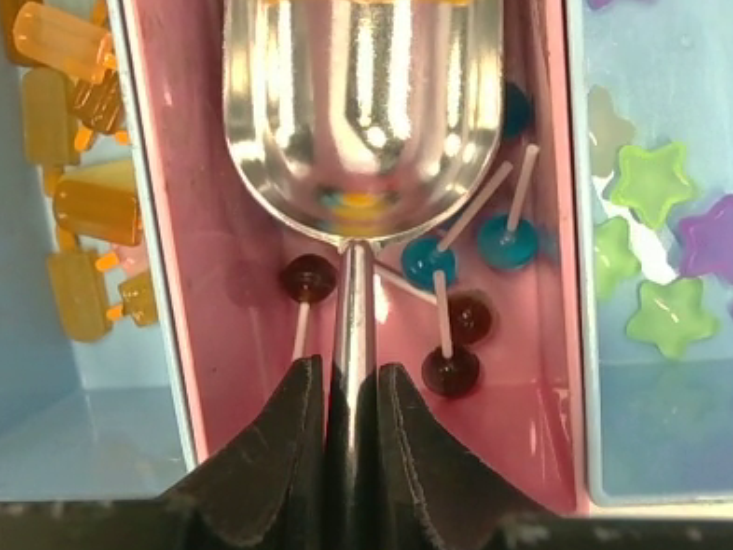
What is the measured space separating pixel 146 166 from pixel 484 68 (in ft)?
0.220

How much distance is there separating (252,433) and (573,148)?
0.231 feet

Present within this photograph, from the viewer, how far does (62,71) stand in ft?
0.665

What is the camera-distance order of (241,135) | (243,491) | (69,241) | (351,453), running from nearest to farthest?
(243,491) → (351,453) → (241,135) → (69,241)

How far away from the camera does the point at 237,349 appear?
161 mm

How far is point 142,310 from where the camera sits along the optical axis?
0.210 meters

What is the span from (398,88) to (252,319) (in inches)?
2.47

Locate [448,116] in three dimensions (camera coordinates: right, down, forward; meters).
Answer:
(0.016, -0.031, 0.144)

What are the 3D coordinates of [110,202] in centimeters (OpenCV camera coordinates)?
(-7.1, -2.0, 20.4)

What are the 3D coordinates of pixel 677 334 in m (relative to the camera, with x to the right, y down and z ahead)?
(0.080, 0.015, 0.188)

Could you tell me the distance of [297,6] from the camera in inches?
5.67

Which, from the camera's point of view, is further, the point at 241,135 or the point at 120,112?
the point at 120,112

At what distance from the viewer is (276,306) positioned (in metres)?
0.185

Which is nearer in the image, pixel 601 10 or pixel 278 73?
pixel 278 73

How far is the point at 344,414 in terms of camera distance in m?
0.126

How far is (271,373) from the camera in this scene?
0.177 m

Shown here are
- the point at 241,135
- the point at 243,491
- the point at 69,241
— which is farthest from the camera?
the point at 69,241

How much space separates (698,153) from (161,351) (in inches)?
6.09

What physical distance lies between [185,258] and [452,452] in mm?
69

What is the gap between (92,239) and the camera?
0.214m

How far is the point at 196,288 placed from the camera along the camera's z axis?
0.145 meters

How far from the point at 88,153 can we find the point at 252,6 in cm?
8.6

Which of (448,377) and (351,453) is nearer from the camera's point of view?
(351,453)
